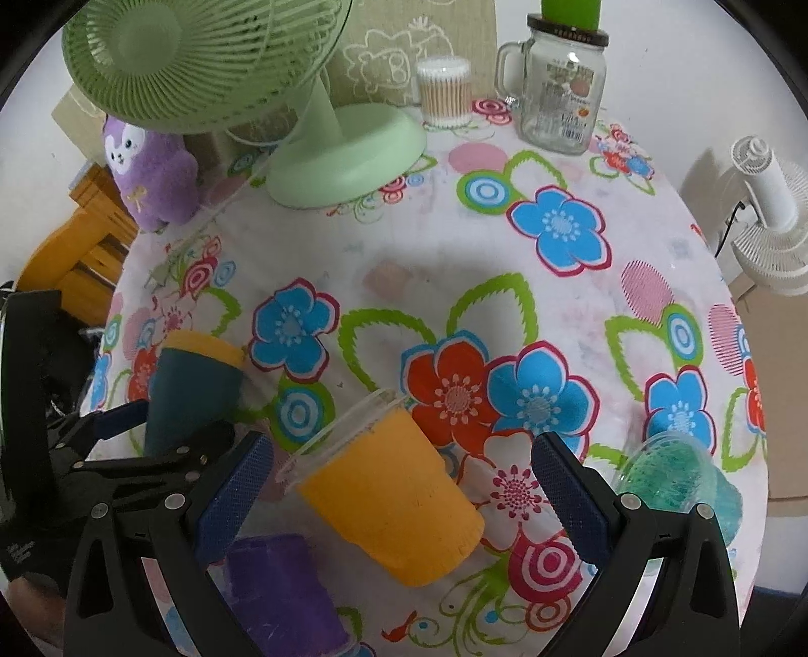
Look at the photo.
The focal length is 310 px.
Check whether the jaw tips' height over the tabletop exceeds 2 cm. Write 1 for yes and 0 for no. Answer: 1
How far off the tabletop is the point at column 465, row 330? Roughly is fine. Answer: 0 cm
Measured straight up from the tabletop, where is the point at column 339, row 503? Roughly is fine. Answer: 6 cm
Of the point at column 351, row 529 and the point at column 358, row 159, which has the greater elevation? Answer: the point at column 351, row 529
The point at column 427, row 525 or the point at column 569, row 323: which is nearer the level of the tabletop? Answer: the point at column 569, row 323
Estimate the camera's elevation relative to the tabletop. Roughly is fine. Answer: 18 cm
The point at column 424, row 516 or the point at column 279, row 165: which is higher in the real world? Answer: the point at column 424, row 516
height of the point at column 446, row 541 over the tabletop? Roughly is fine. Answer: 5 cm
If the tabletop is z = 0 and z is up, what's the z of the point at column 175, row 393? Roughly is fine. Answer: 5 cm
